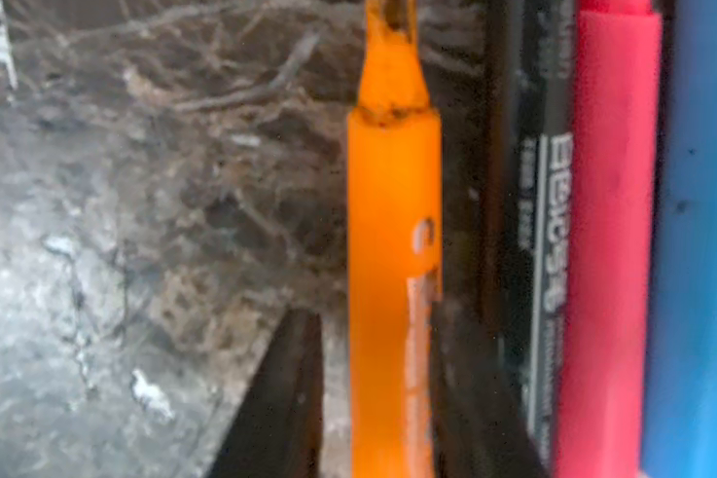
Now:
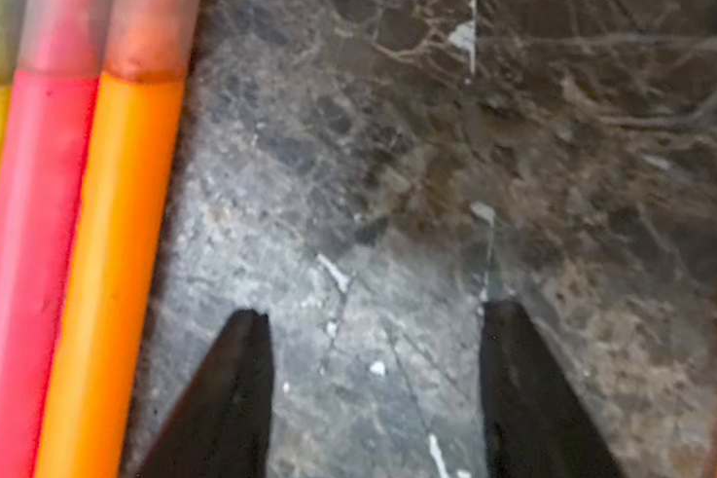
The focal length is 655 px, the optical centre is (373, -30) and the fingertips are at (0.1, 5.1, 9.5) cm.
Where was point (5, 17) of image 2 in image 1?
out of view
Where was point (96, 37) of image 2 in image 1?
out of view
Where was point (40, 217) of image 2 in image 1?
out of view
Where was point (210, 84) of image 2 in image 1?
out of view
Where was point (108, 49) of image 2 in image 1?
out of view
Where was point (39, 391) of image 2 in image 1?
out of view
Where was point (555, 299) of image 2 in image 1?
[162, 319]
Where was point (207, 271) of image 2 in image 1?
out of view
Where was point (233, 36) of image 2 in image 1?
out of view
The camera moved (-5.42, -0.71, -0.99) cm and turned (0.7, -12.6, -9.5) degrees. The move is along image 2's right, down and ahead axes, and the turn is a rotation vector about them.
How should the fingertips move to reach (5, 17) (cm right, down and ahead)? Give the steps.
In image 1: out of view, so can't triangulate
Depth by eye ≈ 12.2 cm
Right of the camera = (x - centre x) × depth / focal length = (5 - 373) × 12.2 / 655 = -6.9 cm
Down from the camera = (y - centre y) × depth / focal length = (17 - (-30)) × 12.2 / 655 = 0.9 cm
From the fingertips = (right, down, depth) - fingertips = (-6.9, 0.9, 12.2) - (0.1, 5.1, 9.5) = (-7.0, -4.2, 2.7) cm
Between the fingers? no
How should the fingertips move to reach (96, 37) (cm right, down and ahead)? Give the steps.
In image 1: out of view, so can't triangulate
Depth by eye ≈ 12.3 cm
Right of the camera = (x - centre x) × depth / focal length = (96 - 373) × 12.3 / 655 = -5.2 cm
Down from the camera = (y - centre y) × depth / focal length = (37 - (-30)) × 12.3 / 655 = 1.3 cm
From the fingertips = (right, down, depth) - fingertips = (-5.2, 1.3, 12.3) - (0.1, 5.1, 9.5) = (-5.3, -3.8, 2.8) cm
Between the fingers? no
